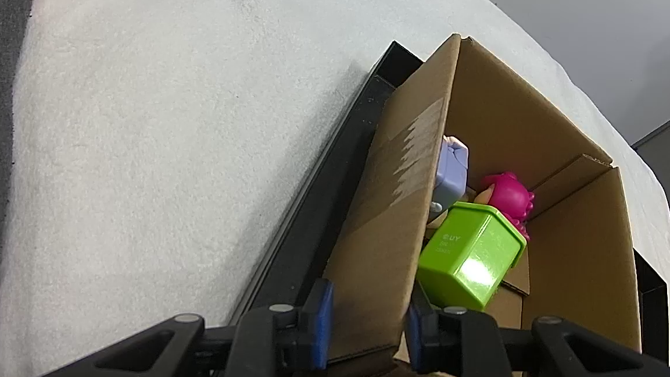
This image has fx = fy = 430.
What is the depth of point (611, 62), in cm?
141.4
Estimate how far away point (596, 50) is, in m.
1.408
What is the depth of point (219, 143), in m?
0.233
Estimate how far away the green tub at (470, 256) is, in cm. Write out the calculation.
Real size ~ 4.5 cm
Opposite edges: (433, 234), (501, 282)
Apparent size = sqrt((501 - 433)**2 + (282 - 234)**2) = 83 px
Depth = focal length * real size / apparent size = 430 * 4.5 / 83 = 23.3 cm
